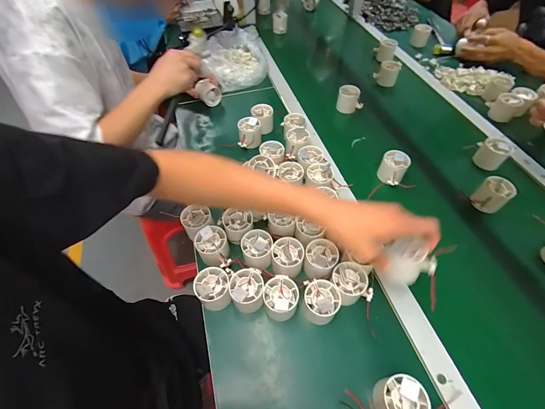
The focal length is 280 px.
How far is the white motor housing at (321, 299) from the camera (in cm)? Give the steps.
Endpoints: (320, 279), (320, 325)
Real span ~ 7.3 cm
Span in pixels = 325 - 279 = 46 px
Depth = focal length * real span / span in pixels = 280 * 7.3 / 46 = 44.4 cm
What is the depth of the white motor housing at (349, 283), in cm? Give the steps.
Endpoints: (349, 261), (349, 306)
Real span ~ 7.2 cm
Span in pixels = 306 - 261 = 45 px
Depth = focal length * real span / span in pixels = 280 * 7.2 / 45 = 44.8 cm
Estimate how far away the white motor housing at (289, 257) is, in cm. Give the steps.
Endpoints: (290, 237), (290, 278)
Real span ~ 7.1 cm
Span in pixels = 278 - 237 = 41 px
Depth = focal length * real span / span in pixels = 280 * 7.1 / 41 = 48.5 cm
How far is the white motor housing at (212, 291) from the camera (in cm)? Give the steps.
Endpoints: (212, 266), (212, 311)
Real span ~ 7.3 cm
Span in pixels = 311 - 266 = 45 px
Depth = focal length * real span / span in pixels = 280 * 7.3 / 45 = 45.4 cm
